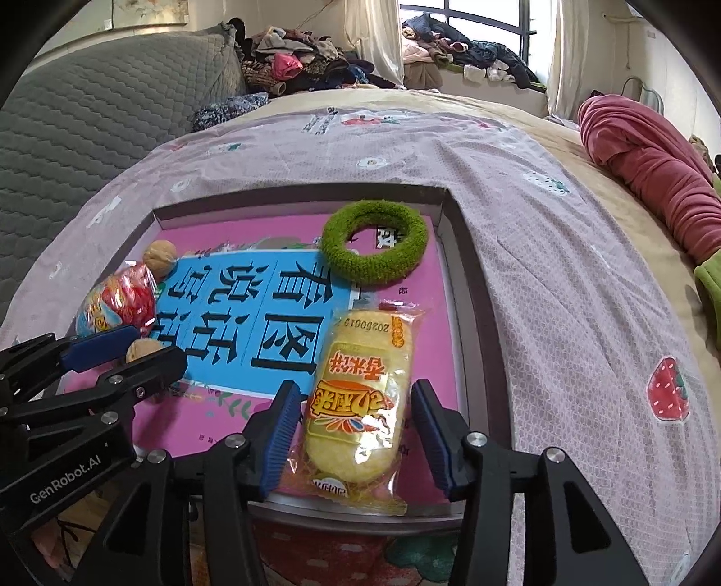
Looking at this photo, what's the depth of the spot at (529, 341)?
14.3 cm.
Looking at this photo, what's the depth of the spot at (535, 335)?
14.6 cm.
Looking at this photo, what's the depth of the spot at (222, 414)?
12.8 cm.
